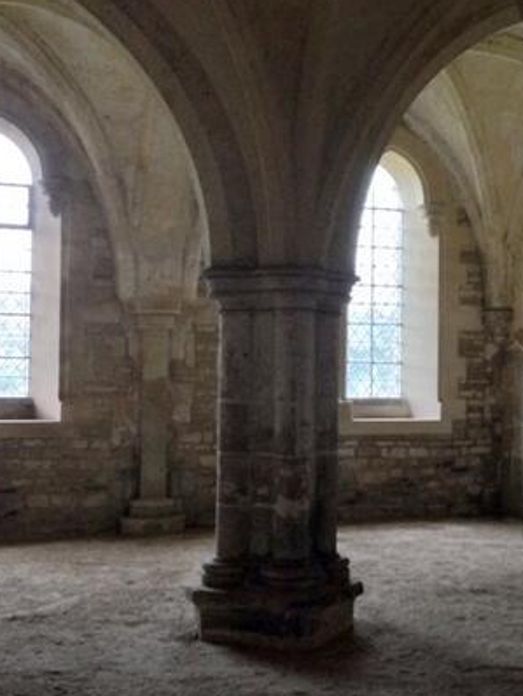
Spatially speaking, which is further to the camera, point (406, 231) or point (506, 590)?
point (406, 231)

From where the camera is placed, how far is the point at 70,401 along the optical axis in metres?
13.2

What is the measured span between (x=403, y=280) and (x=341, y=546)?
4.06 m

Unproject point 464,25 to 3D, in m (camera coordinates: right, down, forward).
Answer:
(1.36, -2.17, 7.74)

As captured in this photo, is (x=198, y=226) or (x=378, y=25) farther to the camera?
(x=198, y=226)

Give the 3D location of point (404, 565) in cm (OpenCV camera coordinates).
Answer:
(135, 206, 1094)

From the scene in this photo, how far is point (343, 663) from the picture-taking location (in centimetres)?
731

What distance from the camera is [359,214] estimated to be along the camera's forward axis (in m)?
7.93

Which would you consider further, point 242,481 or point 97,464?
point 97,464

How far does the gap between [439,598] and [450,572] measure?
1.25 metres

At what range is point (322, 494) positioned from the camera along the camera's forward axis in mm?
8024

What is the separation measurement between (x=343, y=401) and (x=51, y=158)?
442 centimetres

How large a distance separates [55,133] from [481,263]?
542cm

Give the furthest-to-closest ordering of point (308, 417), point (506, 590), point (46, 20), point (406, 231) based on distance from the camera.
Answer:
point (406, 231)
point (46, 20)
point (506, 590)
point (308, 417)

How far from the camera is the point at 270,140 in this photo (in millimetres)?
7641

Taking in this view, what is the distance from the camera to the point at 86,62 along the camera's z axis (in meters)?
12.5

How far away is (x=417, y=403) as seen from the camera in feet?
48.2

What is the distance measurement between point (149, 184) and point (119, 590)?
5152mm

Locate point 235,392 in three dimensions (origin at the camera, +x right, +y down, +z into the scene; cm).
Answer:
(-18, 31, 804)

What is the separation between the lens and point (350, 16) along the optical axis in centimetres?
738

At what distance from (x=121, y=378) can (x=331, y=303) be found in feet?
19.3

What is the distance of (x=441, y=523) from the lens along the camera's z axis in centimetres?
1387

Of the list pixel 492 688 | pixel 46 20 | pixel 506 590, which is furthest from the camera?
pixel 46 20
